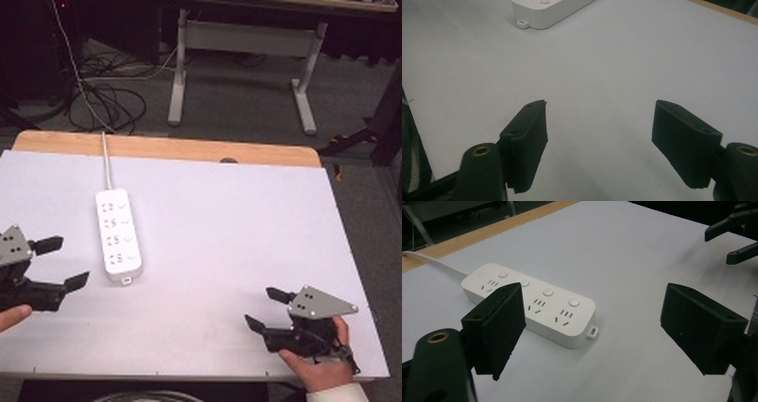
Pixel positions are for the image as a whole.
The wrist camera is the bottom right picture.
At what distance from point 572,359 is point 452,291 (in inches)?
9.21

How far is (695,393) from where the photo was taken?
8.11 inches

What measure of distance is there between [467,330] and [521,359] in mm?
174

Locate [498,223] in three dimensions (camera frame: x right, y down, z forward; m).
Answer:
(-0.226, -0.219, 0.504)

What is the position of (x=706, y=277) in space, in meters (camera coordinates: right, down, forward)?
(0.241, -0.046, 0.345)

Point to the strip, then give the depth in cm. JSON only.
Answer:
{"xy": [531, 305], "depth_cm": 24.7}

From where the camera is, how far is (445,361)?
56 millimetres

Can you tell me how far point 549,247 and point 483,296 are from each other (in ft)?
0.645

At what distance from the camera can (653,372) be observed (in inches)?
8.73

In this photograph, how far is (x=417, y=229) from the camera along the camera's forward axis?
1.376m

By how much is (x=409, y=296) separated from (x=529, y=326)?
0.216m

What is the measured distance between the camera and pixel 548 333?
0.237 metres

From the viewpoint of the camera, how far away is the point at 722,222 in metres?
0.309

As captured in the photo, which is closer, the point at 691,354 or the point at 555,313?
the point at 691,354

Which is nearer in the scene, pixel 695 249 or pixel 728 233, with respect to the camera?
pixel 695 249

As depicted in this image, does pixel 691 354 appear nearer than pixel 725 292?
Yes

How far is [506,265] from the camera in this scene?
1.160 feet

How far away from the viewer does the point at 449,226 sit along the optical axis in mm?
1683
